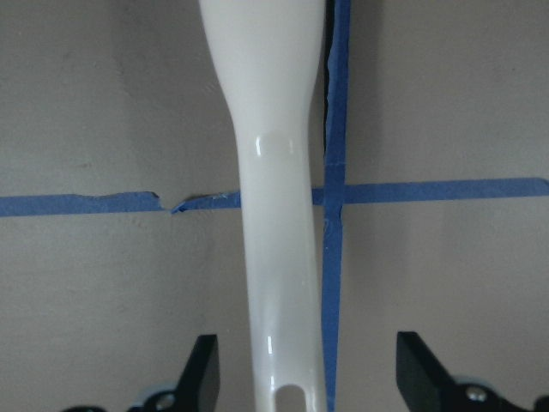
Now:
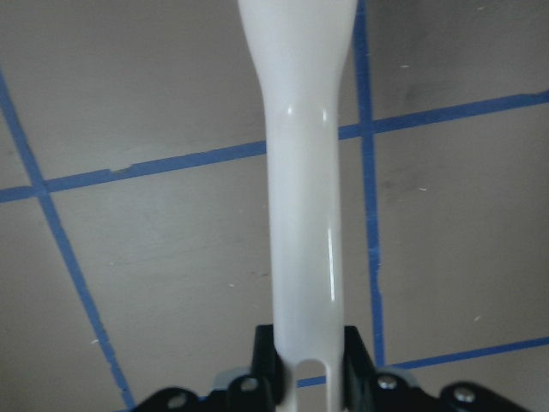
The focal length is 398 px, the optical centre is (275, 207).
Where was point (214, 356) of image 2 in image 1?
out of view
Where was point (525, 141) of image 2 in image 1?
[105, 263]
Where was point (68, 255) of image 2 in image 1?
out of view
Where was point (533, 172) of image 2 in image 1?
[132, 307]
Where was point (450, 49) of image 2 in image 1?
out of view
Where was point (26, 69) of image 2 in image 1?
out of view
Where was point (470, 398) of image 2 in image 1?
on the gripper
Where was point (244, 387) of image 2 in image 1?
on the gripper
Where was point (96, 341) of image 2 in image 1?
out of view
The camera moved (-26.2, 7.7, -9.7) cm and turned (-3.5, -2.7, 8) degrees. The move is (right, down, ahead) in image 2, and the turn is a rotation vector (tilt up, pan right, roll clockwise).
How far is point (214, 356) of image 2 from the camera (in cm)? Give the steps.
In image 1: out of view, so can't triangulate
Depth ≈ 37.1 cm
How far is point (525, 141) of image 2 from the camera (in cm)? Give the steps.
In image 1: (105, 263)
Lens distortion: small
Corrected for the turn = (105, 263) rotated by (3.5, 2.7, -8) degrees = (135, 259)
Disparity in x = 135 - 525 = -390 px
Pixels from centre = 135 - 275 = -140 px
Depth = (focal length · move right - pixels from centre · move ahead) / disparity = (398 · (-26.2) - (-140) · (-9.7)) / (-390) = (-10427.6 - 1358) / (-390) = -11785.6 / (-390) = 30.2 cm
